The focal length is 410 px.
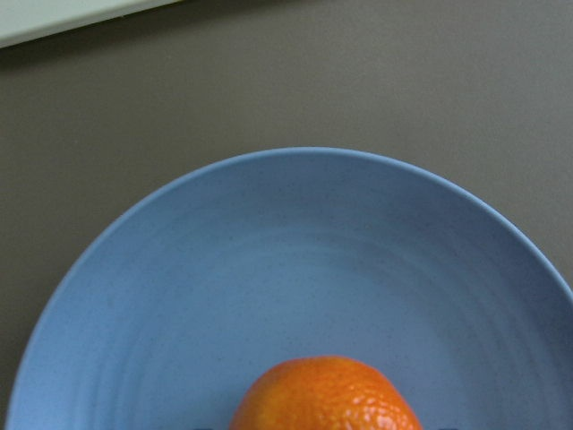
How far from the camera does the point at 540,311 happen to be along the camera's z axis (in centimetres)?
16.5

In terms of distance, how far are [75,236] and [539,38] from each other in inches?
9.84

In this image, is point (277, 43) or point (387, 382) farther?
point (277, 43)

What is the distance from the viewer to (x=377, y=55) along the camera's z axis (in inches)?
8.21

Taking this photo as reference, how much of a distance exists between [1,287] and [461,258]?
0.215 metres

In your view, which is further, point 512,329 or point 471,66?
point 471,66

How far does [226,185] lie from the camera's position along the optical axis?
172 mm

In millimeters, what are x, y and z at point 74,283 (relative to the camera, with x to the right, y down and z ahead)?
(-84, 28, 163)

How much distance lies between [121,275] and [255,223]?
6.0cm

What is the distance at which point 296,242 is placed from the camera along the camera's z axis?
18.8 cm

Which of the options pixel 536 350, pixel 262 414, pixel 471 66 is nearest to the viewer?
pixel 262 414

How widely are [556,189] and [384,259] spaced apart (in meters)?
0.088

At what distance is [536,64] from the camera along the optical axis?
0.203 meters

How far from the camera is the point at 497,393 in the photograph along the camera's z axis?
17.3 cm

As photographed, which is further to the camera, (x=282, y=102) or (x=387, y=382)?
(x=282, y=102)

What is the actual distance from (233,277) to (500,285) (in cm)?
11.4

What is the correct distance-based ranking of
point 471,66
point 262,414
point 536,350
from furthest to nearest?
point 471,66
point 536,350
point 262,414

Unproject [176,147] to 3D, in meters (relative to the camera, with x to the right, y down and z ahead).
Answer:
(-0.055, -0.033, 0.207)

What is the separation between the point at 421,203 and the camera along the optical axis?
0.174m

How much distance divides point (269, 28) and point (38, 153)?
0.134 metres

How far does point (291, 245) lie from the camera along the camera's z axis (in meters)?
0.188

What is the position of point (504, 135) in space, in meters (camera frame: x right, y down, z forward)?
(0.104, -0.037, 0.198)

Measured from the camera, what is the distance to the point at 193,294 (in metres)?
0.187
